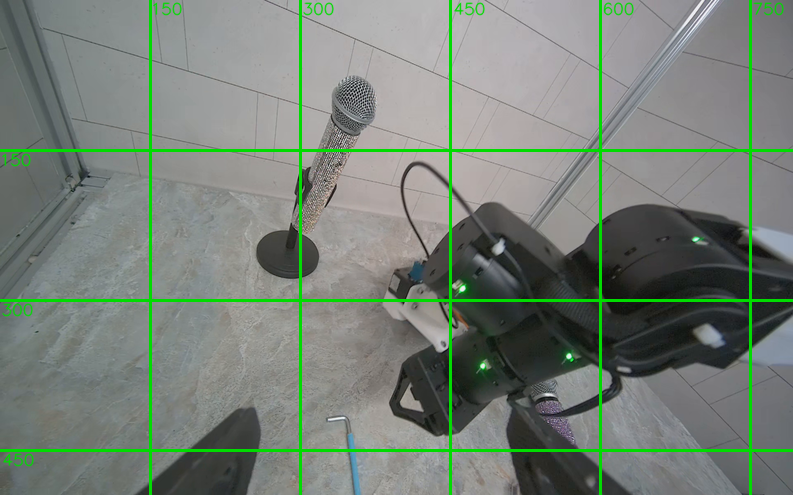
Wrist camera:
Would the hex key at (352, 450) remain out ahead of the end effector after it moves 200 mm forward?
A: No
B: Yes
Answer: A
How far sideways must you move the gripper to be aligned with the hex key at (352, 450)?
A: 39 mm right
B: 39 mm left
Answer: B
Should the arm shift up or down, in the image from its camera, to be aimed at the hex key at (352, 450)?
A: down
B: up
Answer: A
